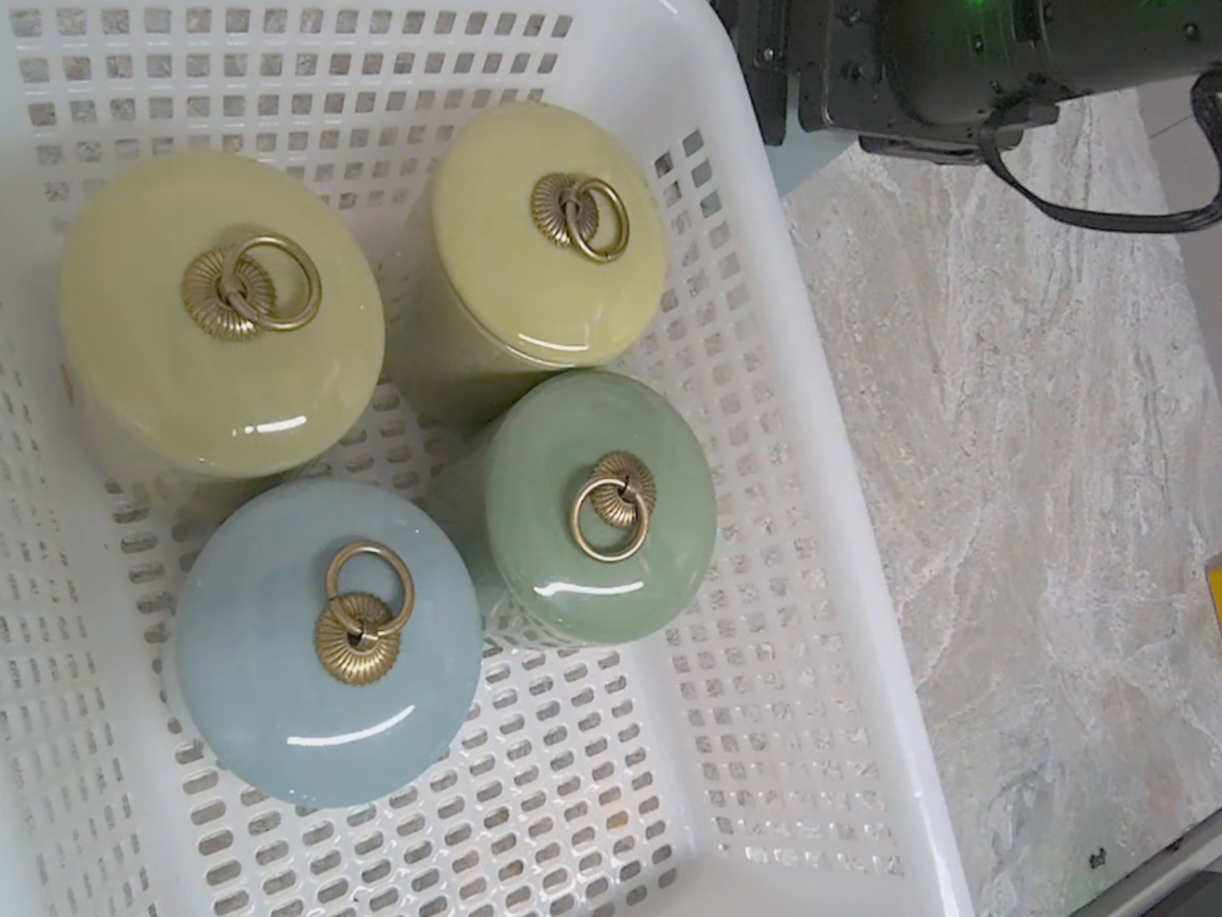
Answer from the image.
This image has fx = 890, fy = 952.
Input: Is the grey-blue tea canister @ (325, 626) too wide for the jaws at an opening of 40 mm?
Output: yep
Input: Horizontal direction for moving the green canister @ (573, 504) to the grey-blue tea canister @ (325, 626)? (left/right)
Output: left
